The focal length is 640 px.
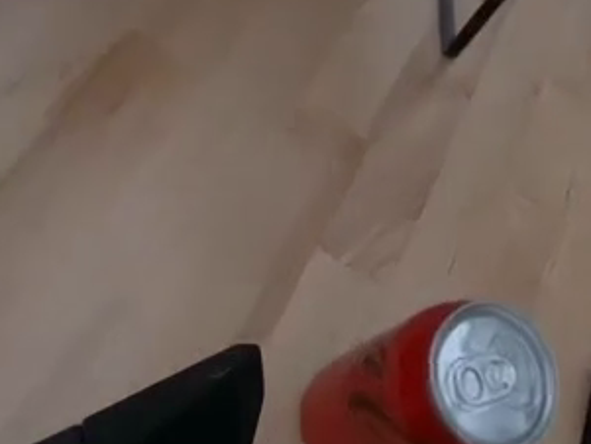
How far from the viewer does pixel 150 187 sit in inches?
13.15

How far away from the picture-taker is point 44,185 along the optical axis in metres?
0.319

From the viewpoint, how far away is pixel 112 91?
0.349 meters

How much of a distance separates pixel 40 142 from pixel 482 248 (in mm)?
242

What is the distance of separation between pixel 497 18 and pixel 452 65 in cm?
7.2

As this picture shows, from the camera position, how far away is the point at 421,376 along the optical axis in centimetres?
20.5

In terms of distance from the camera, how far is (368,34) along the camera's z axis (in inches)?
16.52

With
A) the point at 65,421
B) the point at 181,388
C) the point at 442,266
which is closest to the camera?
the point at 181,388

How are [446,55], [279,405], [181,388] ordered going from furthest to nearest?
[446,55], [279,405], [181,388]

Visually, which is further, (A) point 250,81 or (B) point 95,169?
(A) point 250,81

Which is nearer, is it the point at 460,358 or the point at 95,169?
the point at 460,358

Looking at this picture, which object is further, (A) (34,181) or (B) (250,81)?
(B) (250,81)

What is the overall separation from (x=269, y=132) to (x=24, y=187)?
0.122 meters

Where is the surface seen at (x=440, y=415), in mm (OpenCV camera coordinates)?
(47, 63, 200)

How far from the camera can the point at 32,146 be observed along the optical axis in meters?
0.326

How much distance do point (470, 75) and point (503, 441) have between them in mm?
298

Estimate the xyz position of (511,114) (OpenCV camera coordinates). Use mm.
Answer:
(152, -77, 435)

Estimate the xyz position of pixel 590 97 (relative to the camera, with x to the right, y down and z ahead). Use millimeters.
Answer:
(230, -100, 472)

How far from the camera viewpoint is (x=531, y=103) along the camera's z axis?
447 millimetres

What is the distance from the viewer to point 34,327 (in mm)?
294

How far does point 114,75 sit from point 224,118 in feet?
0.185

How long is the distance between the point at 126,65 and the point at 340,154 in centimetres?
12.0

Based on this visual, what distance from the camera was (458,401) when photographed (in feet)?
0.666
